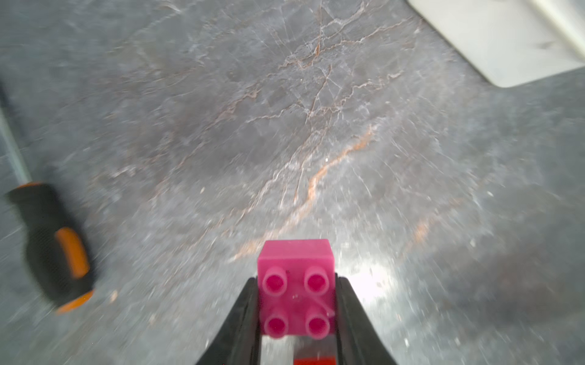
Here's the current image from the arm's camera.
Q1. If the gripper moves left in the camera's view, relative to the black-and-orange screwdriver at (55, 252) is it heading away from it or toward it?
A1. Toward it

Q2. To check whether a tray fits between them, you run a ruler from the black-and-orange screwdriver at (55, 252) toward the pink brick at (295, 262). Which way in the picture does it point, left or right?
A2. Right

